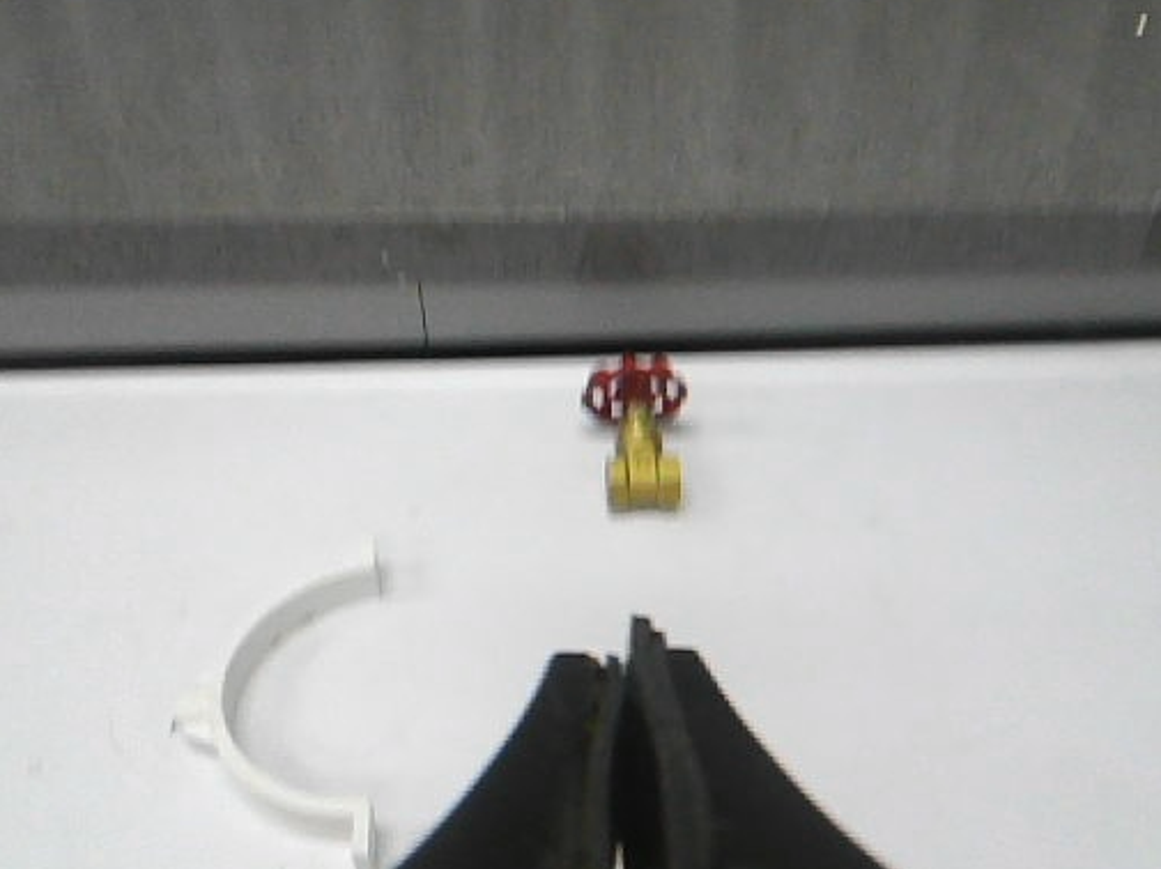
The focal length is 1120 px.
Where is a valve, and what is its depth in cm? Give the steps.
Pixel: (635, 396)
Edges: (634, 352), (634, 509)
Size in pixels = 509 - 352 = 157 px
Real size: about 7.6 cm
Depth = focal length * real size / size in pixels = 1120 * 7.6 / 157 = 54.2 cm
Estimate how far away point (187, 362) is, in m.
0.611
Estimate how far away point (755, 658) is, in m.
0.465
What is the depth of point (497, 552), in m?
0.507
